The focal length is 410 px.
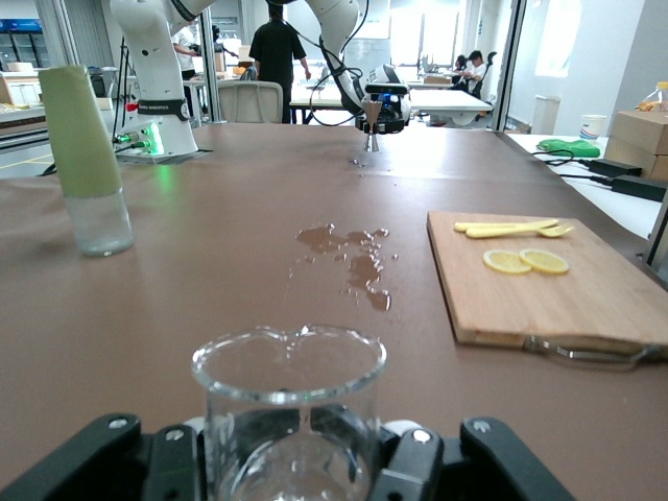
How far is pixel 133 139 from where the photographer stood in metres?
1.039

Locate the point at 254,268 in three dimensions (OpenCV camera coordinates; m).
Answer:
(-0.105, 0.021, 0.517)

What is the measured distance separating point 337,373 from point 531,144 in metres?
1.432

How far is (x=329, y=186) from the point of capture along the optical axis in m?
0.861

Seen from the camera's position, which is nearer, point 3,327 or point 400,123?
point 3,327

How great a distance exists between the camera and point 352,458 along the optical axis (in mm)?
96

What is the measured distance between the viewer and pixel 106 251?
1.787ft

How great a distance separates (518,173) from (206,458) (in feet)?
3.353

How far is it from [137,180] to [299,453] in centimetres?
92.2

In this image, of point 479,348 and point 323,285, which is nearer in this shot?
point 479,348

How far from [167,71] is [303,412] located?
107.3 centimetres

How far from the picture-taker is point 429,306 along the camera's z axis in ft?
1.448

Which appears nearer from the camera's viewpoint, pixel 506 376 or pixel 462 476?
pixel 462 476

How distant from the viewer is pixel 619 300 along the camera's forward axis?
1.393ft

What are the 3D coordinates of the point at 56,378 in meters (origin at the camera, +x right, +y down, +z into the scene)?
(-0.234, 0.105, 0.334)

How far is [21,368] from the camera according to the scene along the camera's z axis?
344 mm

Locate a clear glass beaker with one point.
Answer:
(287, 401)

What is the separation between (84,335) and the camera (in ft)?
1.270
